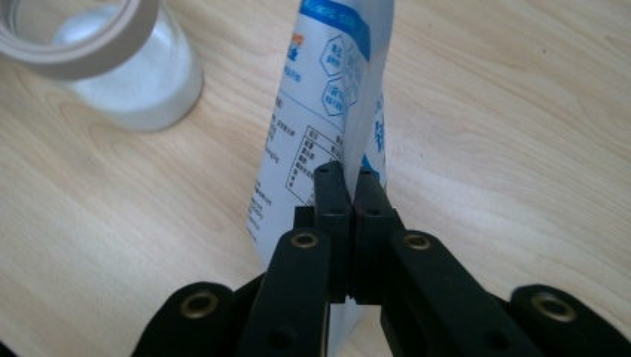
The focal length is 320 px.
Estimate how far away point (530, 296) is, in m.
0.059
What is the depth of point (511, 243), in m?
0.219
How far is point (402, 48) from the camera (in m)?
0.249
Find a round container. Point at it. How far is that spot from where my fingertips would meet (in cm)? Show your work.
Where the fingertips would meet: at (340, 197), depth ≈ 11.2 cm
Round container: at (106, 46), depth ≈ 14.7 cm
Forward = object depth - fingertip depth = 14.7 - 11.2 = 3.5 cm
Right of the fingertips ≈ -10.4 cm
Down from the fingertips ≈ -6.7 cm
Distance = √(forward² + right² + down²) = √(3.5² + (-10.4)² + (-6.7)²) = 12.9 cm
